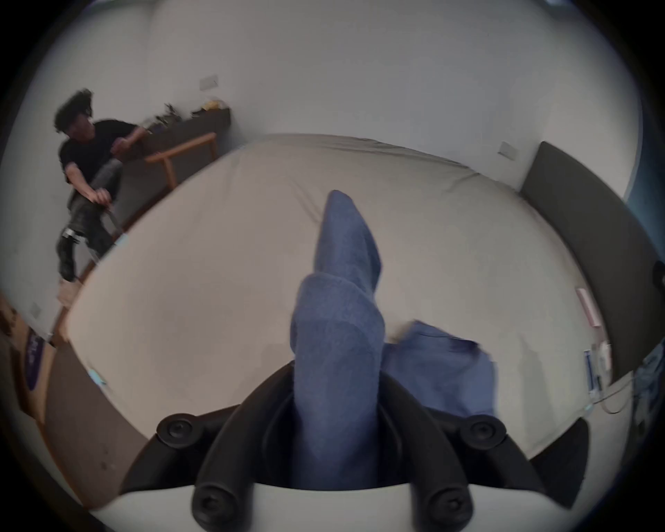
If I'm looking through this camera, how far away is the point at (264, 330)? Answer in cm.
about 27.9 cm
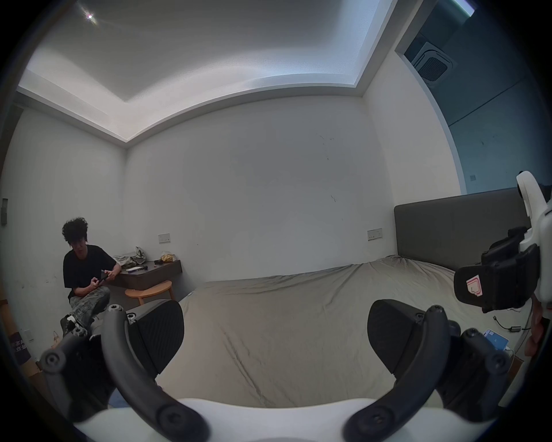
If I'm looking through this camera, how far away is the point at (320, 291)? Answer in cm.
about 101.9 cm
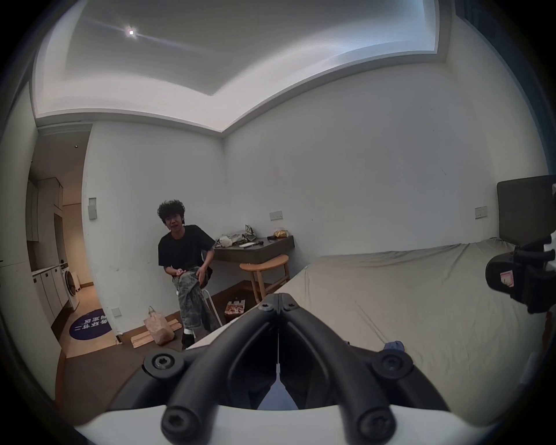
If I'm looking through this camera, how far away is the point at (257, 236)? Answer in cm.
about 213.0 cm
